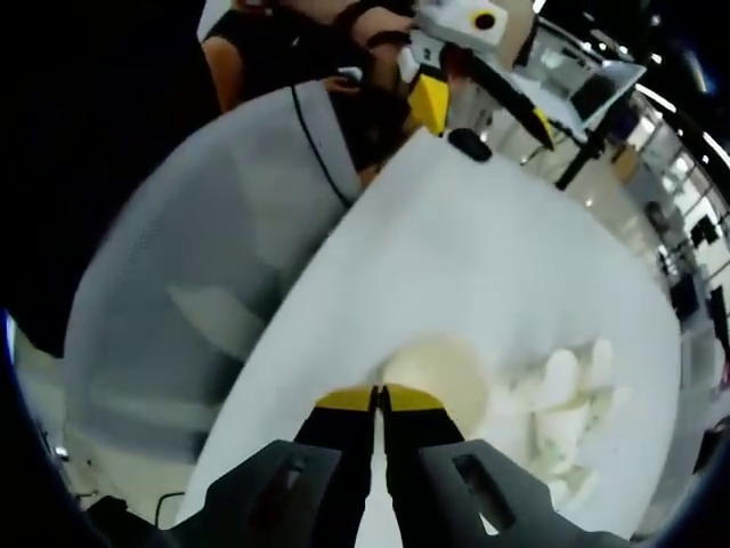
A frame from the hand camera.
Q1. Range to point (x=543, y=337)? (in mm)
A1. Along the camera's viewing axis, point (x=543, y=337) is 265 millimetres out.

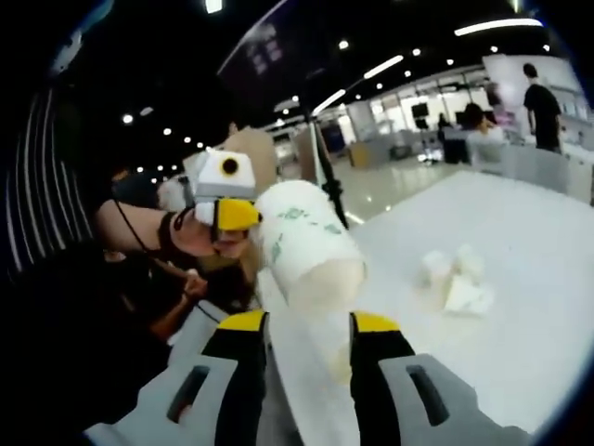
Q2. Range to point (x=290, y=361)? (in mm)
A2. Along the camera's viewing axis, point (x=290, y=361) is 299 millimetres out.

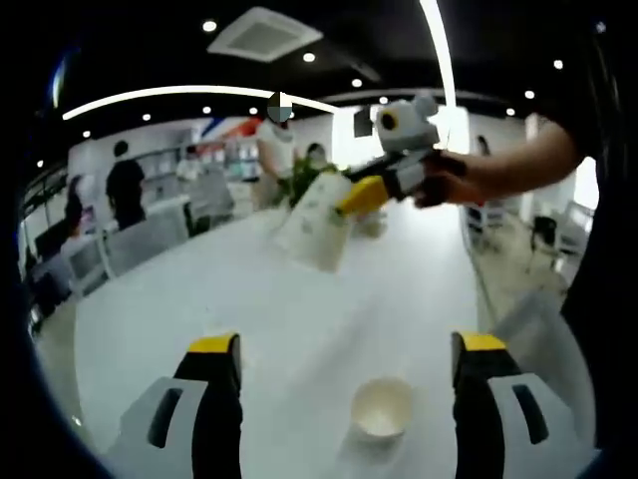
Q3. Range to point (x=204, y=139)? (in mm)
A3. Along the camera's viewing axis, point (x=204, y=139) is 3868 millimetres out.

